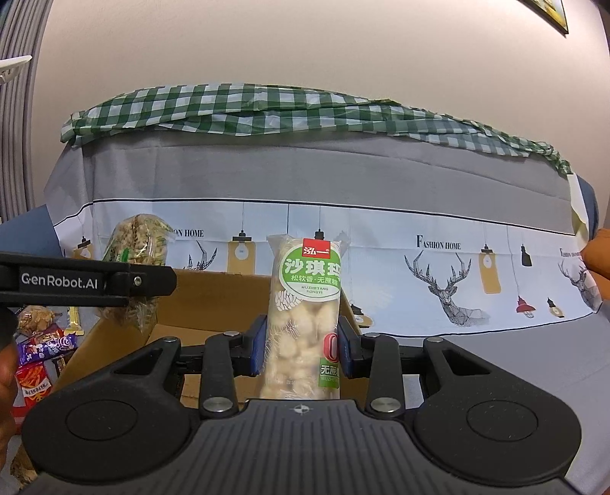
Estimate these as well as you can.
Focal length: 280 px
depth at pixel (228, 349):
87 millimetres.
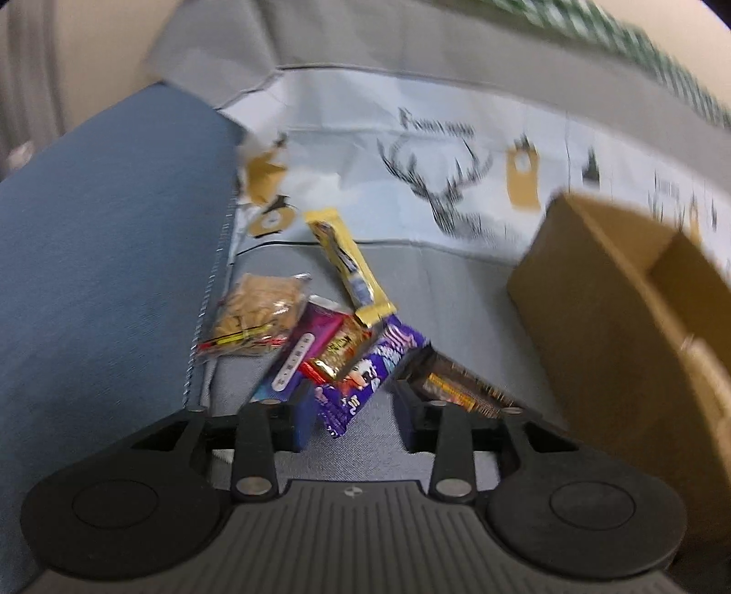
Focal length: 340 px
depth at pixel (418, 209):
436 millimetres.
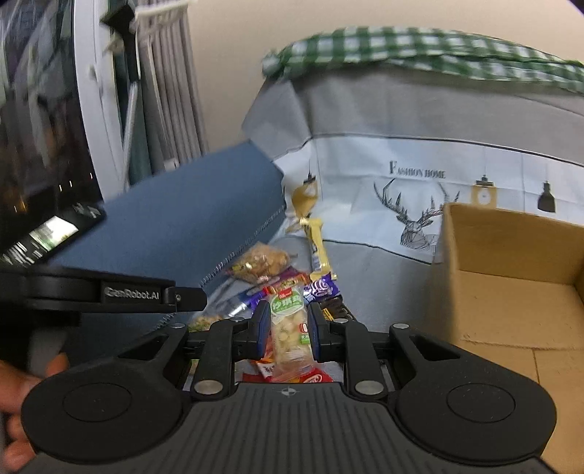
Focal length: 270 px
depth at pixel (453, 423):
39 millimetres.
